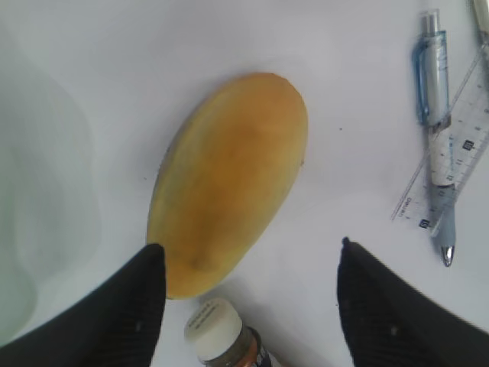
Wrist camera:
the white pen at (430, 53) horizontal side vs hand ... Right.
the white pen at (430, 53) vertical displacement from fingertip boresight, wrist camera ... Up 6.0 cm.
